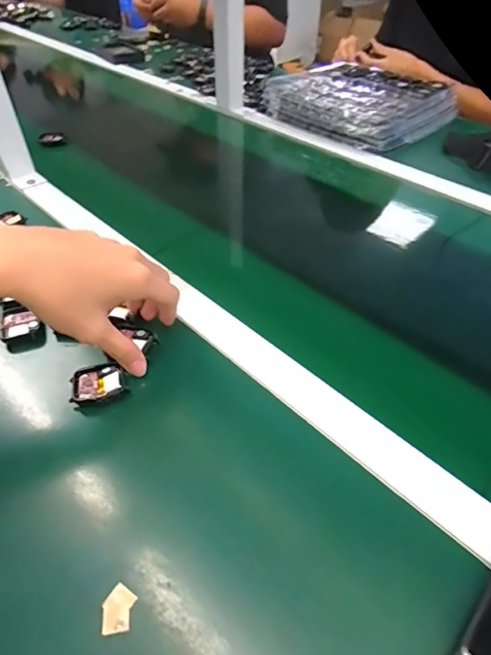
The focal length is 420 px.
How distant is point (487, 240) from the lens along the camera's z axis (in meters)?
0.78

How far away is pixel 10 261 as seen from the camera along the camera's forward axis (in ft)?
0.91

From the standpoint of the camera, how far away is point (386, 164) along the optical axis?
706 mm

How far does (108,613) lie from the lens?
25.3 centimetres

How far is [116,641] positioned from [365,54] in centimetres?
112.2

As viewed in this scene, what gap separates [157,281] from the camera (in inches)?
13.67

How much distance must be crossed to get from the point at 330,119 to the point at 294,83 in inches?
5.28

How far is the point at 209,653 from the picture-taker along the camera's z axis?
0.24 meters

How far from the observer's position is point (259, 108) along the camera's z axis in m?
0.87

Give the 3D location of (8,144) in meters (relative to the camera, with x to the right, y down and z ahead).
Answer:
(-0.342, -0.263, 0.610)

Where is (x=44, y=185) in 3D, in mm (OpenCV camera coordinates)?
(-300, -212, 631)

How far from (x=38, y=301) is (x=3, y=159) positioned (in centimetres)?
43.9

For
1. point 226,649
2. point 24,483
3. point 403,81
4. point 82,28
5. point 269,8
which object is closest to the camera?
point 226,649

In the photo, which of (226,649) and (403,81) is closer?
(226,649)

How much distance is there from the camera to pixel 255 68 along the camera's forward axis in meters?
1.06

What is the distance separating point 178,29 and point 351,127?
2.758ft

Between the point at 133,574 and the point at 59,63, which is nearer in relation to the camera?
the point at 133,574

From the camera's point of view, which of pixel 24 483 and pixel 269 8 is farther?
pixel 269 8

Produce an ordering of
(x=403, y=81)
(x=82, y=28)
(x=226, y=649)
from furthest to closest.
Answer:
(x=82, y=28), (x=403, y=81), (x=226, y=649)

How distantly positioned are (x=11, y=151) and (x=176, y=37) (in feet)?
3.05

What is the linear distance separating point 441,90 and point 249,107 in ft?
1.19

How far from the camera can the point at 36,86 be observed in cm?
214.6

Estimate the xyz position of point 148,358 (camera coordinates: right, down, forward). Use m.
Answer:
(-0.089, 0.028, 0.388)
